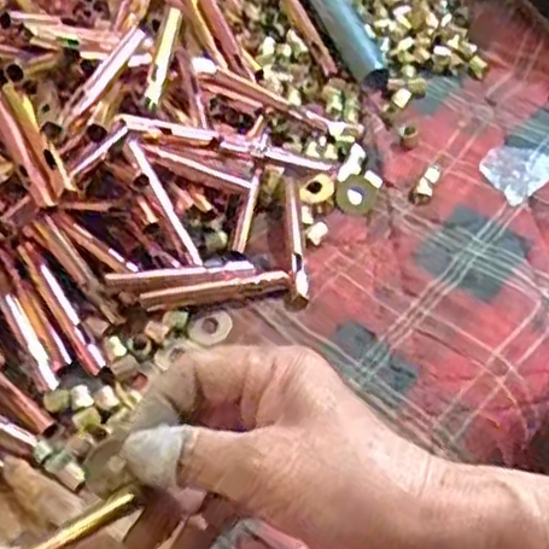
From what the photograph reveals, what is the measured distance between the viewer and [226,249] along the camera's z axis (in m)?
0.482

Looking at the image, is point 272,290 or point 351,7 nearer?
point 272,290

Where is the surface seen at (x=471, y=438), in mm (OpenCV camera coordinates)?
(102, 86, 406)

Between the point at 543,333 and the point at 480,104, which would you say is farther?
the point at 480,104

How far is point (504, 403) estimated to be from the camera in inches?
16.61

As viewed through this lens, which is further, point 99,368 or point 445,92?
point 445,92

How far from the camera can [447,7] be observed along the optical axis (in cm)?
59.9

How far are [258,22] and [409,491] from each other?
1.335 ft

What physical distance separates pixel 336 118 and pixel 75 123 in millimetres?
178

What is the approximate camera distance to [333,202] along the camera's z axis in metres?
0.501

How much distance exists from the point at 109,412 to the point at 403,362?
0.158 meters

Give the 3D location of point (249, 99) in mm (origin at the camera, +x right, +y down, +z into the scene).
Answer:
(-16, -113, 523)

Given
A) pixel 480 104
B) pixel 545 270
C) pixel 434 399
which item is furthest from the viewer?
pixel 480 104

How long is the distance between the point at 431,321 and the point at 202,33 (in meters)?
0.262

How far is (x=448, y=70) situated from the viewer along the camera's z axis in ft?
1.903

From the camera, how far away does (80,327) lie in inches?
17.52

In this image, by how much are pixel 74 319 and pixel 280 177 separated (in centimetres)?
15.2

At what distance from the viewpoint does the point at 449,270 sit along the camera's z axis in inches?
18.48

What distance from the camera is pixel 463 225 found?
490 mm

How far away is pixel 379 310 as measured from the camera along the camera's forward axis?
1.497ft

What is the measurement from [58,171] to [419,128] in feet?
0.773

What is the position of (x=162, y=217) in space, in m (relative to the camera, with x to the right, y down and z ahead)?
(-0.064, -0.032, 0.465)

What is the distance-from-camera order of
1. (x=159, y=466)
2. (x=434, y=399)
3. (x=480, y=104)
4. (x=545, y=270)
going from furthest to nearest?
(x=480, y=104), (x=545, y=270), (x=434, y=399), (x=159, y=466)
